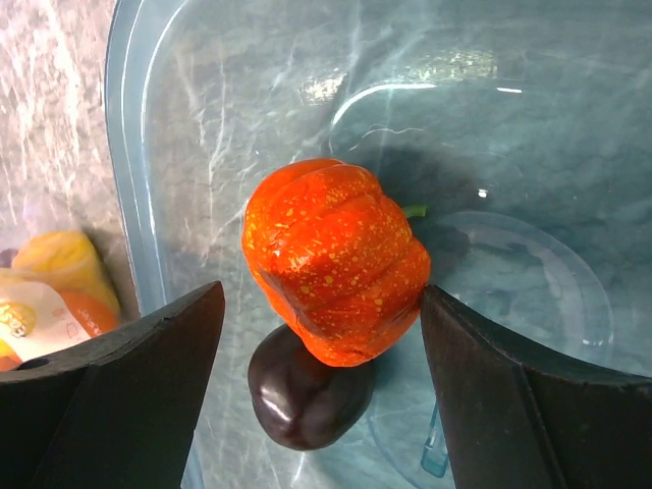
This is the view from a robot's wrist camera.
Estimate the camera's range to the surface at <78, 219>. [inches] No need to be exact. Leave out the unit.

14

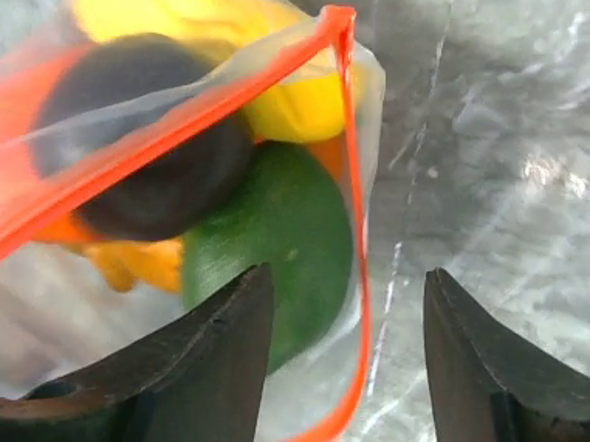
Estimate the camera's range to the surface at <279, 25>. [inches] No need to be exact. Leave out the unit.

8

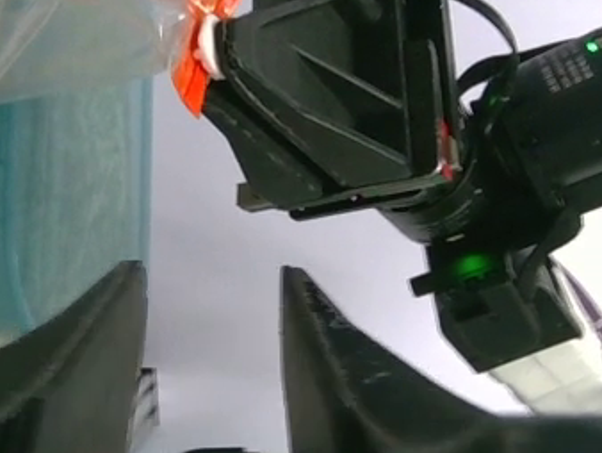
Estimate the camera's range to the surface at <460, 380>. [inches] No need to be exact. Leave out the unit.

33

